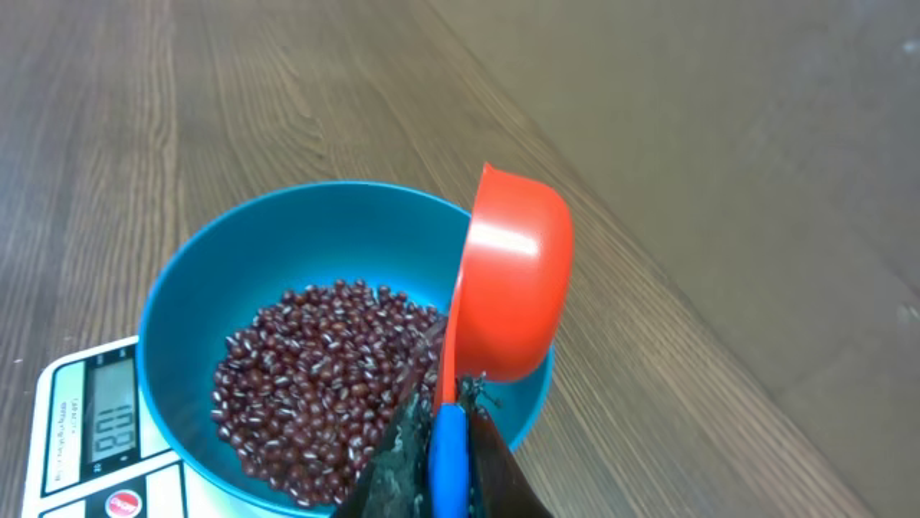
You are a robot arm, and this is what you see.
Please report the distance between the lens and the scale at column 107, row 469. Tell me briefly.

0.212 m.

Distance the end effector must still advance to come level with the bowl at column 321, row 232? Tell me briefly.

The bowl at column 321, row 232: 0.173 m.

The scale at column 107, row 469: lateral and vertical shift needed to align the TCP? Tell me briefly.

Go 0.161 m left and 0.106 m down.

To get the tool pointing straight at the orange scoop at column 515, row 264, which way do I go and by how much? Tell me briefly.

Move the gripper 0.014 m right and 0.022 m up.

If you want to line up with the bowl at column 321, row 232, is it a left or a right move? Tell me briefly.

Should be left.

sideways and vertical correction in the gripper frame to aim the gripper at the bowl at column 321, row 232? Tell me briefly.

It's 0.077 m left and 0.026 m down.

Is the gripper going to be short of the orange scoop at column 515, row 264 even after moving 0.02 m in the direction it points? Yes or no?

yes

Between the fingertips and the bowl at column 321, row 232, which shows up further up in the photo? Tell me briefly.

The bowl at column 321, row 232 is further up in the photo.

